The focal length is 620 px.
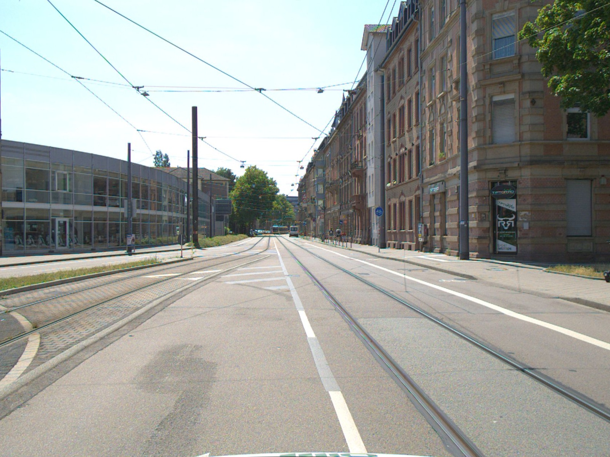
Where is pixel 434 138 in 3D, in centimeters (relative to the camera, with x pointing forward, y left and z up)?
(3567, -748, 497)

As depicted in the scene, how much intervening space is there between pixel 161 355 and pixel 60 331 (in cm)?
261

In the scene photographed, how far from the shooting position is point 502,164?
1069 inches

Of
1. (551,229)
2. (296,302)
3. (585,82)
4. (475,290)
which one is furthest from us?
(551,229)

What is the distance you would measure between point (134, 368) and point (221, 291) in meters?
8.31

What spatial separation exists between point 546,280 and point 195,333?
40.4 ft

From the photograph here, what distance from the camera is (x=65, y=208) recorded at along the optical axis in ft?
146

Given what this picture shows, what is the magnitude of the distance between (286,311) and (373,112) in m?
43.3

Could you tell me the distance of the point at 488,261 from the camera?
84.4 ft

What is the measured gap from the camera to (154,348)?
7.85 m

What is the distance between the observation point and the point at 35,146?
4198 cm

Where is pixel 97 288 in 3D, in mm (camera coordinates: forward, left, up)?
(16524, 5609, -1544)

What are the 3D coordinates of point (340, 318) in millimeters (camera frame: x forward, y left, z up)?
(10738, -619, -1504)

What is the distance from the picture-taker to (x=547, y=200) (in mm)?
26588

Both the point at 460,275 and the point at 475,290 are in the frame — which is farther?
the point at 460,275

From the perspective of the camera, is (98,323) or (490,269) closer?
(98,323)

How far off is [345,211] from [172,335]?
69.8 metres

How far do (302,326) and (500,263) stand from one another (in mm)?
16987

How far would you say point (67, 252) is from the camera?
4467 cm

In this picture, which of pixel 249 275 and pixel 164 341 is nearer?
pixel 164 341

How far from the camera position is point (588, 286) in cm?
1607

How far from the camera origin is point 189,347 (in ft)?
26.4

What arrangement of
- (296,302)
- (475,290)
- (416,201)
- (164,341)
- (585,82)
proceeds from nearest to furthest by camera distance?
(164,341) → (296,302) → (475,290) → (585,82) → (416,201)
